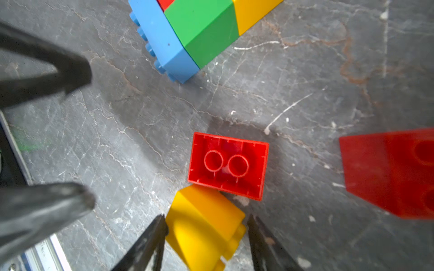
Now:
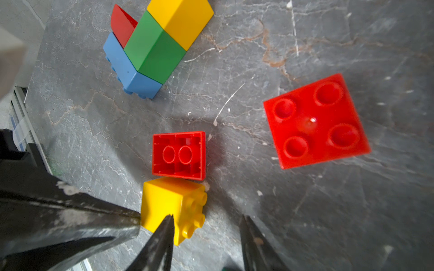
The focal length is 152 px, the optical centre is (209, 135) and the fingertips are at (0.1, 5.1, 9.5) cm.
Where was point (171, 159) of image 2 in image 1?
[215, 167]
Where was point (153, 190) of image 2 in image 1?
[193, 204]
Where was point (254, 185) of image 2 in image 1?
[306, 209]
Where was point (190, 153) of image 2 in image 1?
[245, 165]
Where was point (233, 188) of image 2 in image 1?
[279, 208]
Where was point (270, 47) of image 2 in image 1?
[351, 59]
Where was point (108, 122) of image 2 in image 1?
[113, 99]
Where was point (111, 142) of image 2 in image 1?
[114, 124]
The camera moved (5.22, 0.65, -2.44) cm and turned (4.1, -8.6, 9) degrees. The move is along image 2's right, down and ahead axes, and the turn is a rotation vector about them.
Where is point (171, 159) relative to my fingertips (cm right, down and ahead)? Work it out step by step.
Same point in image 1: (215, 167)
Lens distortion: small
Corrected for the turn = (215, 167) rotated by (-4.1, 8.6, -9) degrees = (244, 176)
Parallax in x = 244 - 171 = 73 px
Pixels from centre = 244 - 209 = 35 px
Depth = (focal length × move right - pixels from centre × move ahead) / parallax = (152 × 5.22 - 35 × (-2.44)) / 73 = (793.44 - (-85.4)) / 73 = 878.84 / 73 = 12.0 cm
Right of the camera = (x - centre x) × depth / focal length = (171 - 209) × 12.0 / 152 = -3.0 cm
Down from the camera = (y - centre y) × depth / focal length = (159 - 135) × 12.0 / 152 = 1.9 cm
From the fingertips = (right, down, depth) - fingertips = (-3.0, 1.9, 12.0) - (0.1, 5.1, 9.5) = (-3.1, -3.2, 2.5) cm
Between the fingers? no
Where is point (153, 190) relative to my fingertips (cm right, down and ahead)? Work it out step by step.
Same point in image 1: (193, 204)
Lens distortion: small
Corrected for the turn = (193, 204) rotated by (-4.1, 8.6, -9) degrees = (228, 218)
Parallax in x = 228 - 153 = 75 px
Pixels from centre = 228 - 209 = 19 px
Depth = (focal length × move right - pixels from centre × move ahead) / parallax = (152 × 5.22 - 19 × (-2.44)) / 75 = (793.44 - (-46.36)) / 75 = 839.8 / 75 = 11.2 cm
Right of the camera ≈ -4.1 cm
Down from the camera ≈ 3.8 cm
From the fingertips = (right, down, depth) - fingertips = (-4.1, 3.8, 11.2) - (0.1, 5.1, 9.5) = (-4.2, -1.3, 1.7) cm
Between the fingers? no
